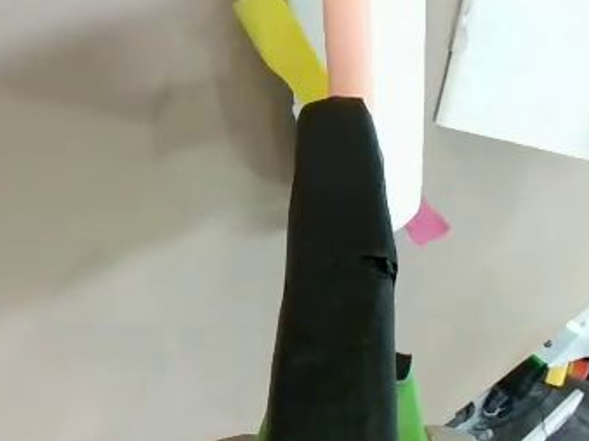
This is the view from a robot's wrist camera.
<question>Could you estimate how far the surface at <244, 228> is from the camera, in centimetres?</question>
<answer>Around 25.1 centimetres.</answer>
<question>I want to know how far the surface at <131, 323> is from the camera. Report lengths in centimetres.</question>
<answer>Around 23.7 centimetres.</answer>
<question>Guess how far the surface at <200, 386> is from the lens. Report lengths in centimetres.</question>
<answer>It's 28.7 centimetres away.</answer>
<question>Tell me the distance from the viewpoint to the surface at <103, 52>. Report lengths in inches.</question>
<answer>Roughly 6.8 inches from the viewpoint.</answer>
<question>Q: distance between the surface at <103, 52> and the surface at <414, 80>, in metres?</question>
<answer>I get 0.094 metres.</answer>
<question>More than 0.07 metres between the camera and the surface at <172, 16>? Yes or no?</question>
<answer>Yes</answer>
